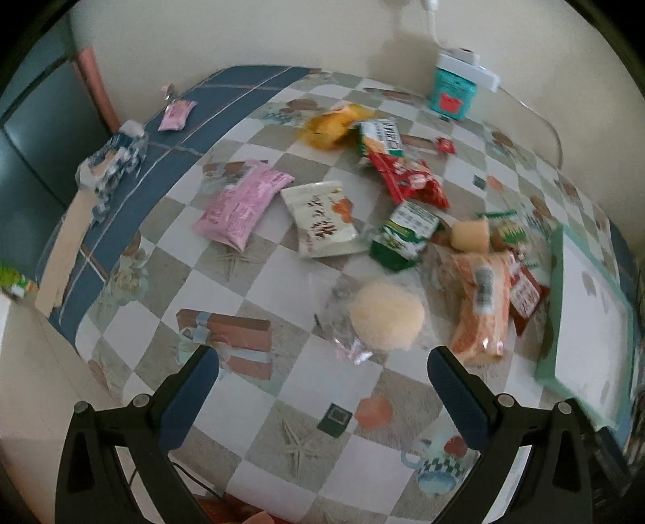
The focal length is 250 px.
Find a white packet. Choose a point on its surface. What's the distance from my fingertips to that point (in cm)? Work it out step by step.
Where the fingertips would meet: pixel (320, 341), depth: about 13.1 cm
White packet: pixel (325, 220), depth: about 24.7 cm
Ahead = object depth - fingertip depth = 24.7 - 13.1 = 11.6 cm
Right of the fingertips: about 0.4 cm
Down from the fingertips: about -9.2 cm
Distance = sqrt(ahead^2 + right^2 + down^2) = sqrt(11.6^2 + 0.4^2 + (-9.2)^2) = 14.8 cm
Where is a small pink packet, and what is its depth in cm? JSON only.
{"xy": [177, 115], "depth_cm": 33.1}
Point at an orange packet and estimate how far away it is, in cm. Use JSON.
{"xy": [482, 300], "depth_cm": 18.7}
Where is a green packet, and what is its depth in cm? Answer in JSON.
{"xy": [401, 238], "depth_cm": 23.1}
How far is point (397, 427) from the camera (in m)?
0.19
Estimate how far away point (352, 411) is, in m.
0.19
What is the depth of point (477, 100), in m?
0.37
